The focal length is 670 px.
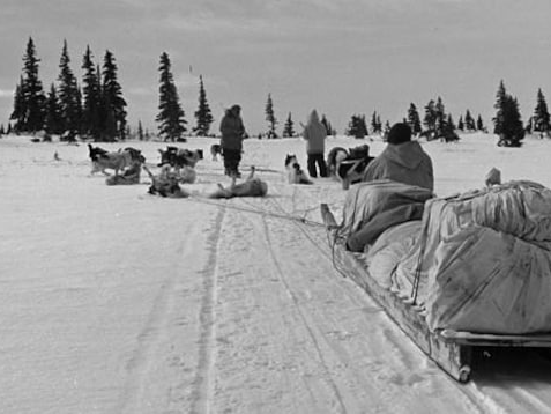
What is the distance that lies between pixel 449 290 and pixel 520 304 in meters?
0.37

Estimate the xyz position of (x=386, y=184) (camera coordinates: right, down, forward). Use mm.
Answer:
(1055, -214, 6368)

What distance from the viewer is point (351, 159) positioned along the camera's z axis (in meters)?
14.8

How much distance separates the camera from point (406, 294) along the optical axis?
14.9ft

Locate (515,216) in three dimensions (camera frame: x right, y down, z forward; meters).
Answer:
(1.36, 0.06, 3.79)

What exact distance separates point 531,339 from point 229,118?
48.1ft

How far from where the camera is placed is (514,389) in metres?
3.57

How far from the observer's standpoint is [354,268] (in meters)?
5.94

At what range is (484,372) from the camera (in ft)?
12.4

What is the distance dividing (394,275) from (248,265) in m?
2.03

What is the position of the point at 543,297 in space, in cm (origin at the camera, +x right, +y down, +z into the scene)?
(143, 48, 357)

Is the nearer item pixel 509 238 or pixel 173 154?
pixel 509 238

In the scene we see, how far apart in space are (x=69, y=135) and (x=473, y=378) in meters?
43.3

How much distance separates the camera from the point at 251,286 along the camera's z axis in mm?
5743

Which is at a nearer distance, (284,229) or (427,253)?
(427,253)

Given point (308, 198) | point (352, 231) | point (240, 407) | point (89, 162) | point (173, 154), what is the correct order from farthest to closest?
point (89, 162) → point (173, 154) → point (308, 198) → point (352, 231) → point (240, 407)

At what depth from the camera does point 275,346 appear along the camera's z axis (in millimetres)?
4246

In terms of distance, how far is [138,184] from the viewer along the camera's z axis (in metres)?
15.3

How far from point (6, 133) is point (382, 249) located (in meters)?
54.9

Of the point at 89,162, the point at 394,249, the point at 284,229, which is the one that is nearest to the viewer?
the point at 394,249

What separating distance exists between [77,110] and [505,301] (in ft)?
170

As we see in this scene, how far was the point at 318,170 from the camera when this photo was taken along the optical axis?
1889cm
